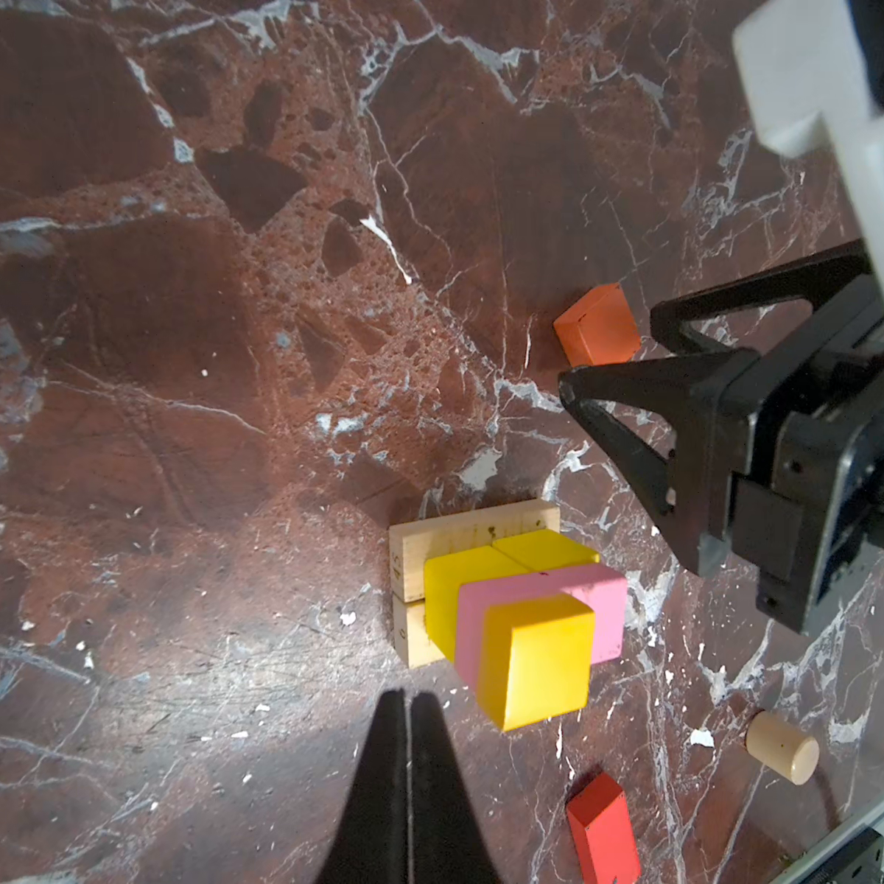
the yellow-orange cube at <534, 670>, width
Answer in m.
Looks like 0.033 m.
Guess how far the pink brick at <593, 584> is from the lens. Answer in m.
Estimated at 0.167 m.
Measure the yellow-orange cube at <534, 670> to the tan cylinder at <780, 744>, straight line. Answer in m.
Approximately 0.294 m.
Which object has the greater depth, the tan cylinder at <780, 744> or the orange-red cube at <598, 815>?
I think the tan cylinder.
